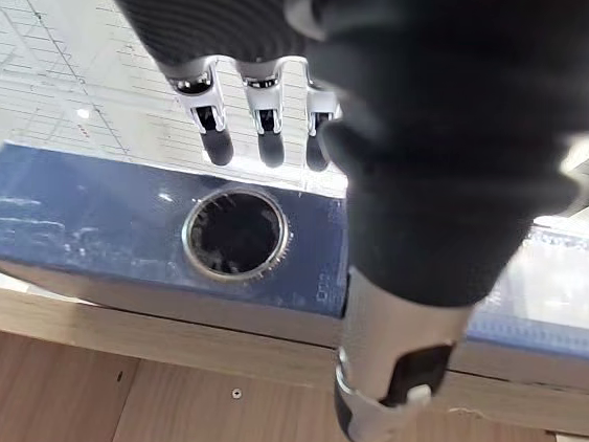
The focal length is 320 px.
Can you tell how far the spot at pixel x=163, y=61 is from the camera, in inches? Format: JSON
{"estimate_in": 2.8}
Can you tell how far the spot at pixel x=369, y=43 is from the camera, in inches? Format: JSON
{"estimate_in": 1.6}
Can you tell how far the spot at pixel x=394, y=325 is from the camera, in inches? Format: JSON
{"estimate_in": 2.4}
Can you tell how far the spot at pixel x=143, y=259 is from the camera, in inches? Format: JSON
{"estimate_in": 4.9}
Can you tell how far the spot at pixel x=427, y=295 is from the camera, in inches? Format: JSON
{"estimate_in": 2.2}
